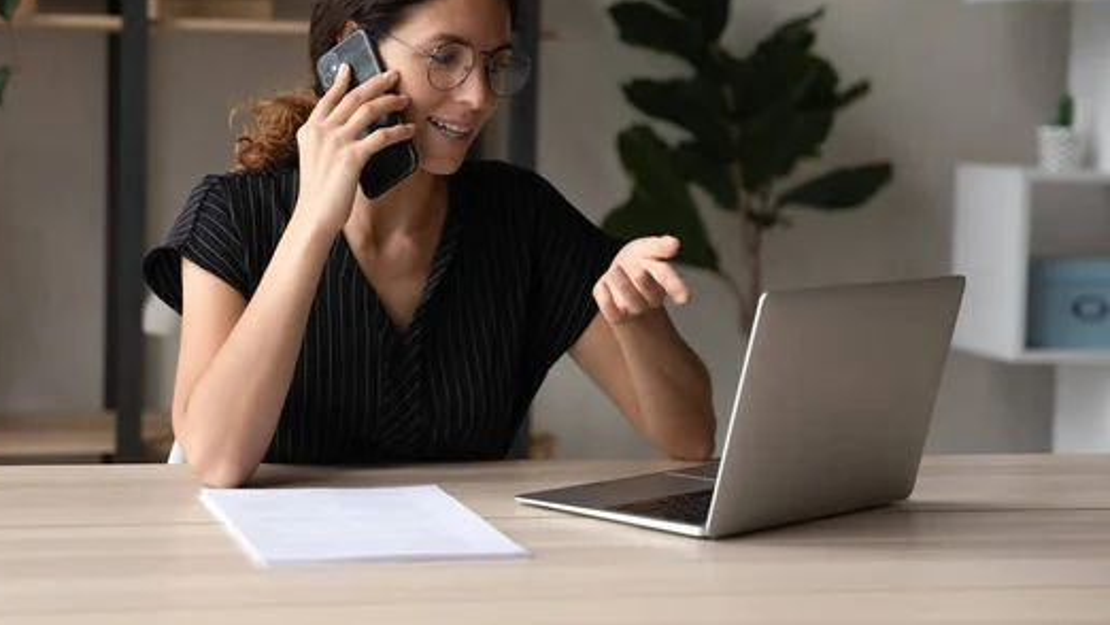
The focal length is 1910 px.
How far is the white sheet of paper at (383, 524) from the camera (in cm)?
172.9
